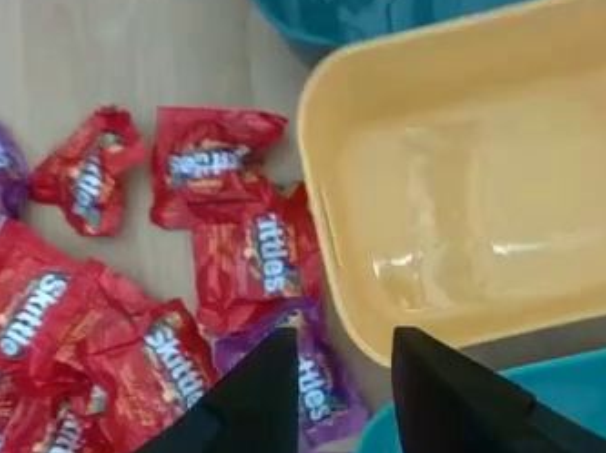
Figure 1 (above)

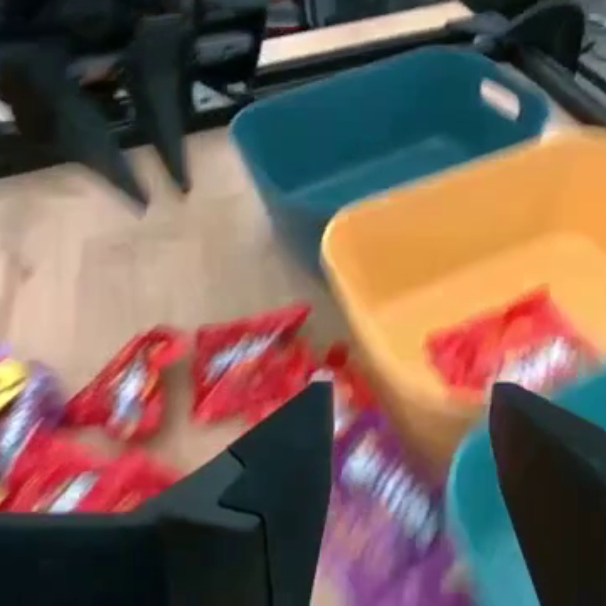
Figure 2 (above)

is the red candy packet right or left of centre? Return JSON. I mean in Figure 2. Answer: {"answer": "right"}
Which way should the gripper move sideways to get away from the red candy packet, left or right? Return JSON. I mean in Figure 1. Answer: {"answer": "right"}
